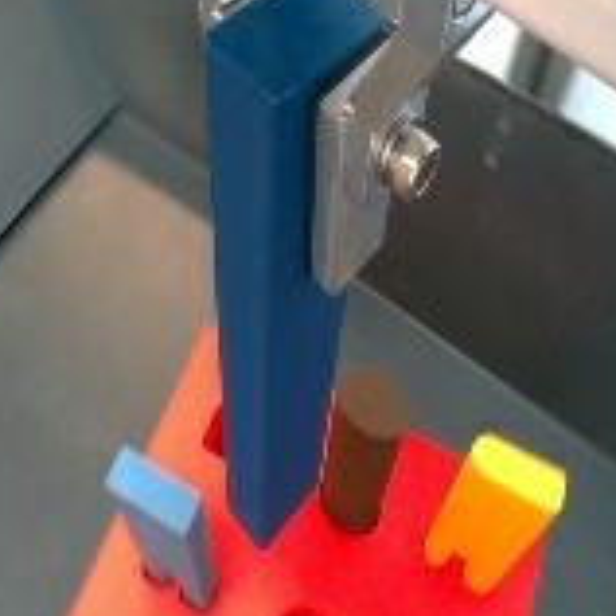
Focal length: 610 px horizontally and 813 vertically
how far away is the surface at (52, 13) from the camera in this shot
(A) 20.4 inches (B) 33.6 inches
A
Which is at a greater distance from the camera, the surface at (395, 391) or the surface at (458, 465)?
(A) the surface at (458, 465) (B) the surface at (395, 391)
A
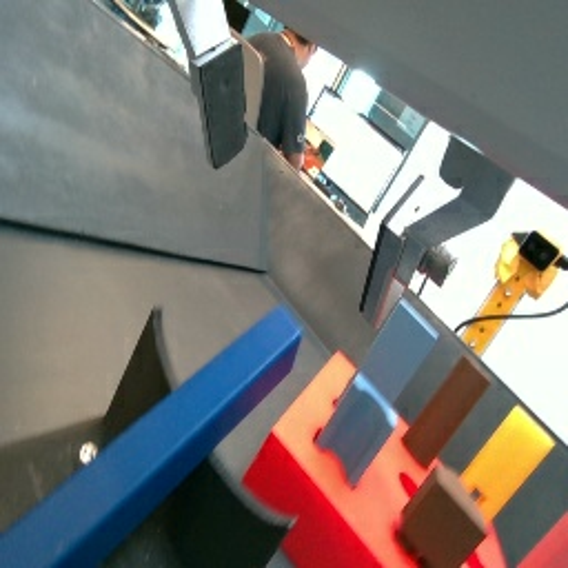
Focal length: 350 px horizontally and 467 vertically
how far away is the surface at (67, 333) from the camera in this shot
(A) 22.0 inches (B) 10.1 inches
B
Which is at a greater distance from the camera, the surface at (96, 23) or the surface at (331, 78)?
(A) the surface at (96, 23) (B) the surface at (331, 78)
B
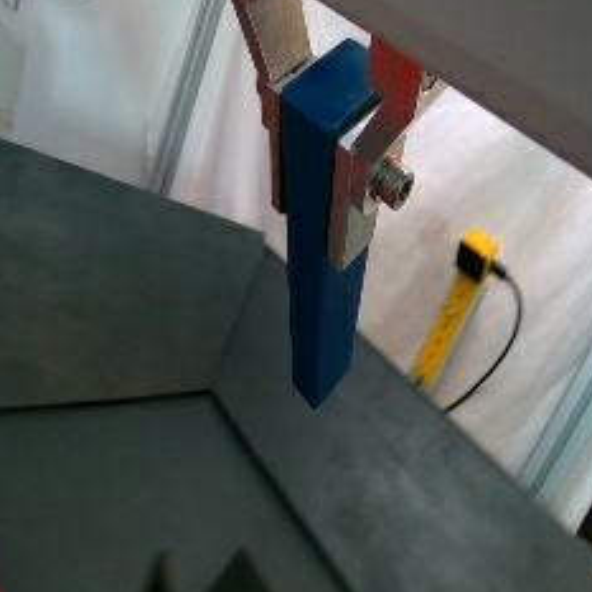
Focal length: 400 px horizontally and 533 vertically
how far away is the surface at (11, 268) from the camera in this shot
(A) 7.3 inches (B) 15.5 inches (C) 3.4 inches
B
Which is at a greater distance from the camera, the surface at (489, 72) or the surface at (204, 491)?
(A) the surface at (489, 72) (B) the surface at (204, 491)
B
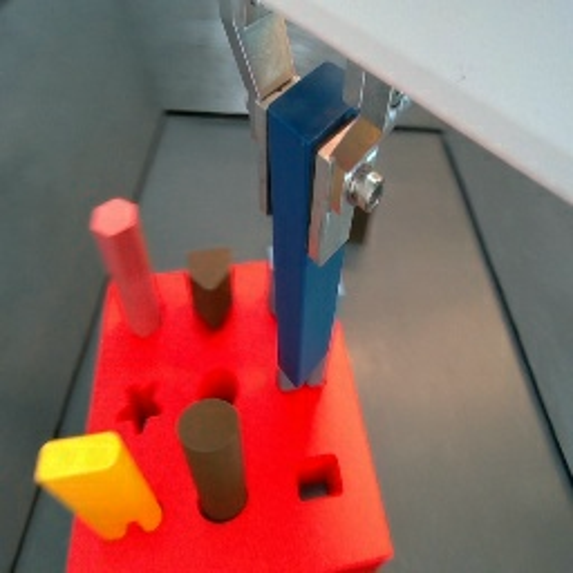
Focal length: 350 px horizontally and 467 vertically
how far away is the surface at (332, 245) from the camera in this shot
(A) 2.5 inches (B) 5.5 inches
B
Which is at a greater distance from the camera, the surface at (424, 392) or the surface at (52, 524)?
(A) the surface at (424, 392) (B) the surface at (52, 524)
A
